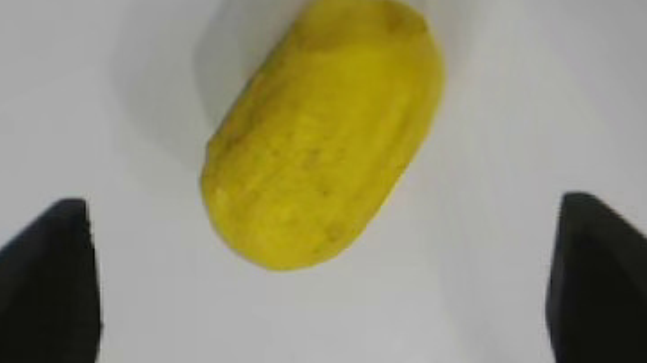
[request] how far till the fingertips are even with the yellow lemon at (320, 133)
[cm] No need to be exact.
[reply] 7
